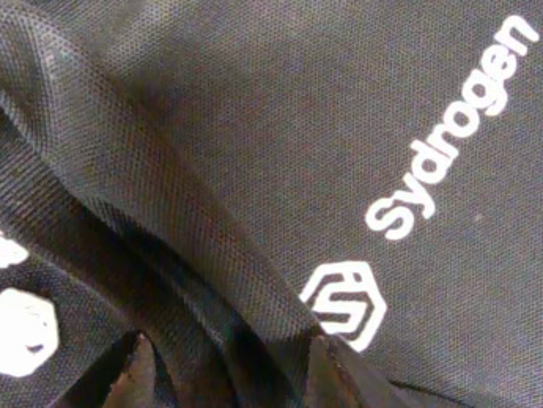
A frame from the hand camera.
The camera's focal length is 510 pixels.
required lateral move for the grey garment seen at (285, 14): right
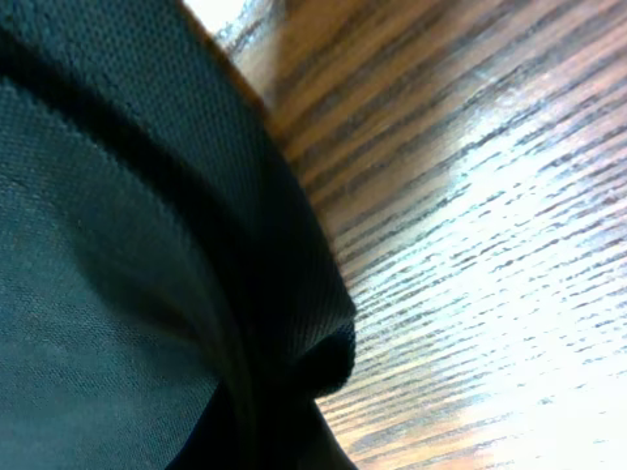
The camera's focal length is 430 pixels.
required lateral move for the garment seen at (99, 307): left
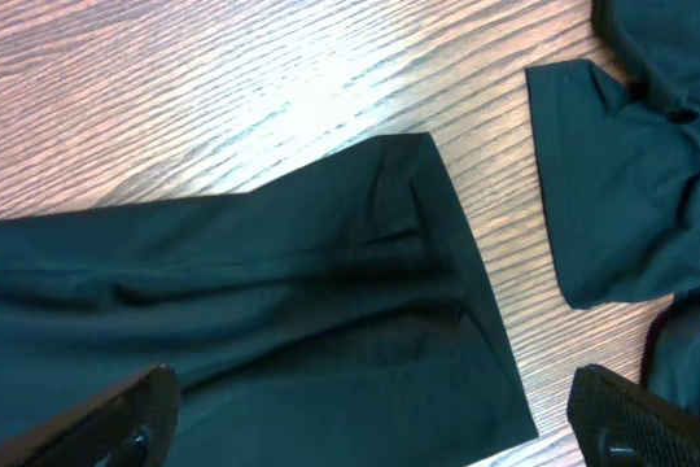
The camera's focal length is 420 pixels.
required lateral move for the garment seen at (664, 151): right
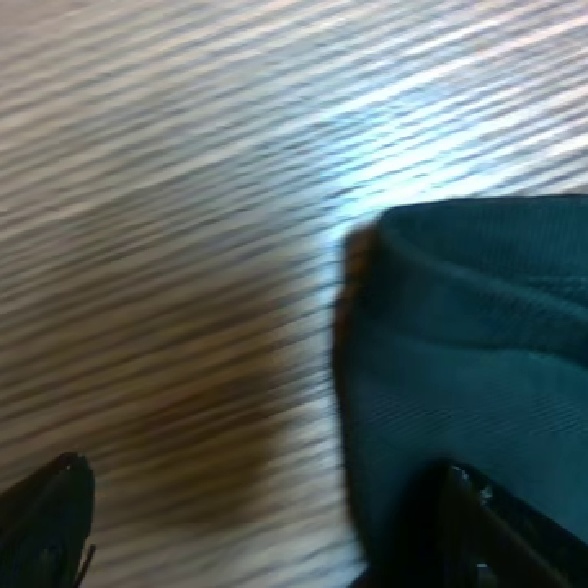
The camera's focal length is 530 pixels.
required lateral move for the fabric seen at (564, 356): right
